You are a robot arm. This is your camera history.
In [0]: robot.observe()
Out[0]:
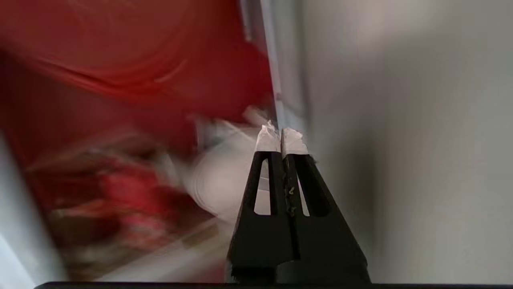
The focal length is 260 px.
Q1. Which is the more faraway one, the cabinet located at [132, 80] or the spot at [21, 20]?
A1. the cabinet located at [132, 80]

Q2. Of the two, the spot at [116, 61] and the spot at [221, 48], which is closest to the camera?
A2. the spot at [116, 61]

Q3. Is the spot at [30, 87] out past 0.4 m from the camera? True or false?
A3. true

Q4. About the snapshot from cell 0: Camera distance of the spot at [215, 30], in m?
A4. 0.585 m

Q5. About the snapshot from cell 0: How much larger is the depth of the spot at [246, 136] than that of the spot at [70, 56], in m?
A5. 0.182 m

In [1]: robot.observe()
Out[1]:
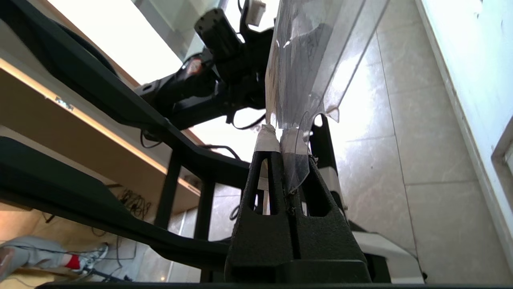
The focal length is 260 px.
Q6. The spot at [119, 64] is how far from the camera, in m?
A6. 1.027 m

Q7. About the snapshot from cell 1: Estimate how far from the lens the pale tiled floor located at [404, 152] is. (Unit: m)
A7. 1.350 m

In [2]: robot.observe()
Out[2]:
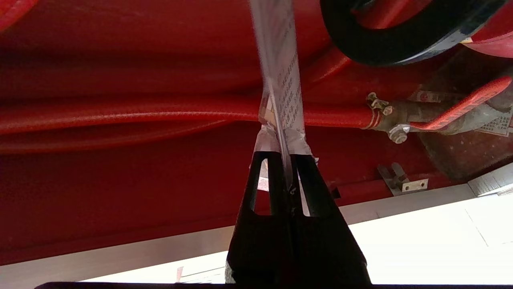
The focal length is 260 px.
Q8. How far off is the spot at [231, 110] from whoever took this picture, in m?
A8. 0.237 m

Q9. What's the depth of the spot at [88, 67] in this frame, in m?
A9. 0.219 m

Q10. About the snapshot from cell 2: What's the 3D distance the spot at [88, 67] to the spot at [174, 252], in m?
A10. 0.172 m

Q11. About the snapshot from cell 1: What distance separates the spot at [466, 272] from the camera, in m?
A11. 0.996 m

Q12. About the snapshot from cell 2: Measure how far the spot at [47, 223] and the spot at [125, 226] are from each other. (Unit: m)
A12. 0.061 m

